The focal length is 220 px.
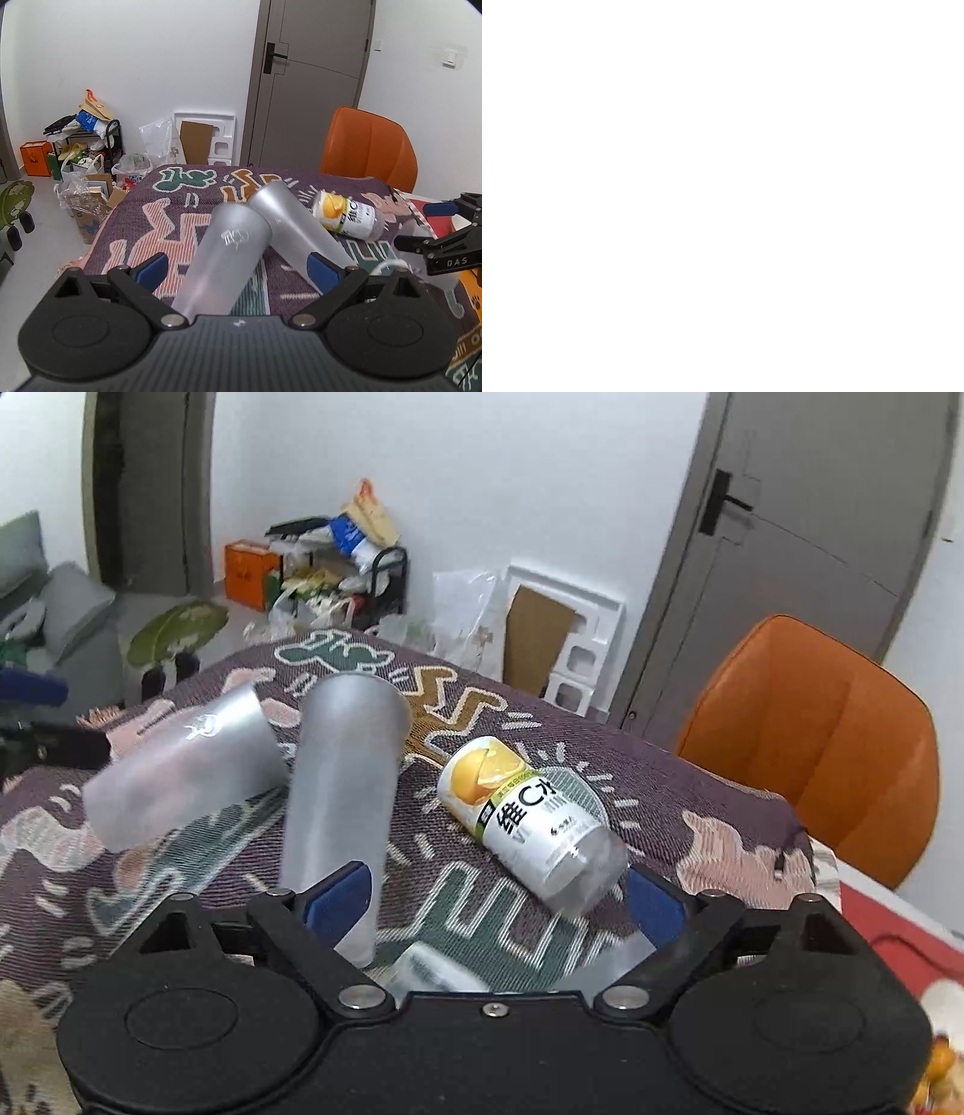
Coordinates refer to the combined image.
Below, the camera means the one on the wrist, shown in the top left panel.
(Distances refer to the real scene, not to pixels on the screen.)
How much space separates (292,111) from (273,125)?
0.572ft

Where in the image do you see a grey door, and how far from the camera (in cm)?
(313, 79), 136.1 cm

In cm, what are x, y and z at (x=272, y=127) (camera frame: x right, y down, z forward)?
(24.8, -53.7, 158.1)

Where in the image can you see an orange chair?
(370, 148)

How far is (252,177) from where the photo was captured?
1.520 ft

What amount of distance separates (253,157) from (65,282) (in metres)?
1.70

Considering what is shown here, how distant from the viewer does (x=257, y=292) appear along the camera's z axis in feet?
0.83

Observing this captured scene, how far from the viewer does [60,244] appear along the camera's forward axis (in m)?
1.05

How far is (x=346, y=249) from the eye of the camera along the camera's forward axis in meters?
0.32

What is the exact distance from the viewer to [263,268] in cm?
28.0

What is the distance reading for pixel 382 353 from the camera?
0.04 metres

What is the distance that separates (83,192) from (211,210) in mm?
893

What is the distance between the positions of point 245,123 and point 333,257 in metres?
1.46

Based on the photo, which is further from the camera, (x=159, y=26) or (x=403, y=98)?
(x=159, y=26)

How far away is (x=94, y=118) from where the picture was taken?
127.4cm

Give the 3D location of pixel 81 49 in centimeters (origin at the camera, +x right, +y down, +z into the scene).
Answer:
(-119.3, -114.4, 108.1)

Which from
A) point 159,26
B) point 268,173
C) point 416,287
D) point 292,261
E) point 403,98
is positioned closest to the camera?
point 416,287

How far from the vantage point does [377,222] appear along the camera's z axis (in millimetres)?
311

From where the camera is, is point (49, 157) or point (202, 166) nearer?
point (202, 166)
